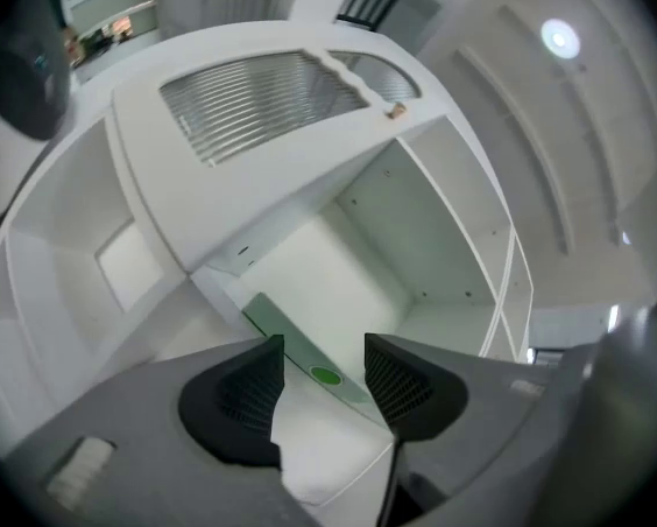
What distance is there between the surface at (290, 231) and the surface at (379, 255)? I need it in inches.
10.0
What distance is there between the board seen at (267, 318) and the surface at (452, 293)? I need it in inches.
16.3
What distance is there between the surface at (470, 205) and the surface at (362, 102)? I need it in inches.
19.0
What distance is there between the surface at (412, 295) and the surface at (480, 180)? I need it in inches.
15.9
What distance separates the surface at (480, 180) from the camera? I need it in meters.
0.384
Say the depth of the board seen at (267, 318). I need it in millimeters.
129
